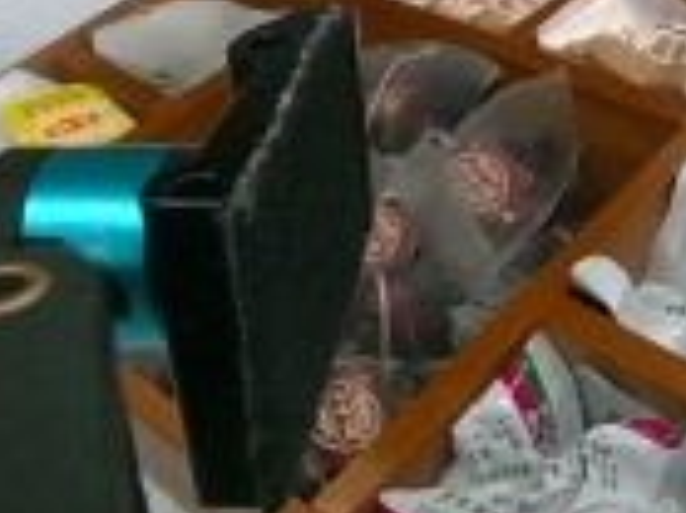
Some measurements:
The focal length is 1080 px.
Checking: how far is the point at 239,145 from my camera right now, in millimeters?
86 millimeters from the camera.
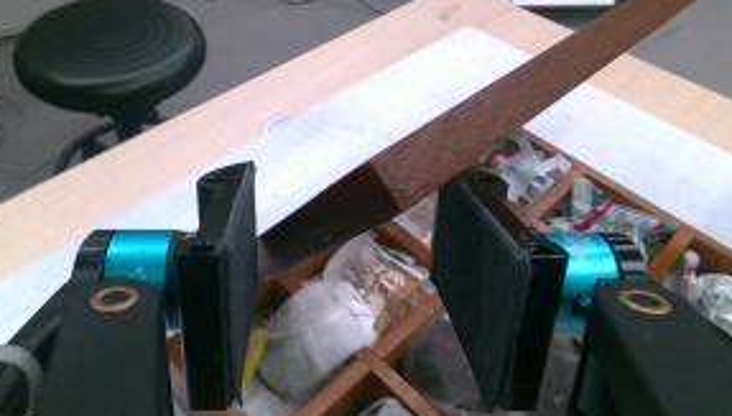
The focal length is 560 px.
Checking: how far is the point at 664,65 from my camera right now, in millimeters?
1871 millimeters from the camera.
